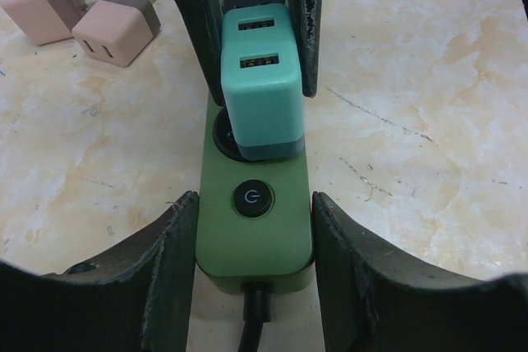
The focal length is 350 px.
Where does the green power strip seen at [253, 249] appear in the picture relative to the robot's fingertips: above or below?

below

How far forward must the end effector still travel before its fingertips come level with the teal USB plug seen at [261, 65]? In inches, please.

approx. 0.6 inches

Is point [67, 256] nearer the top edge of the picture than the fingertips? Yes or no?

no

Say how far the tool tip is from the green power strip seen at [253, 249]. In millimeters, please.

approx. 25 millimeters

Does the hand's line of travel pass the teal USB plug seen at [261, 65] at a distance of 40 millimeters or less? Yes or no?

no

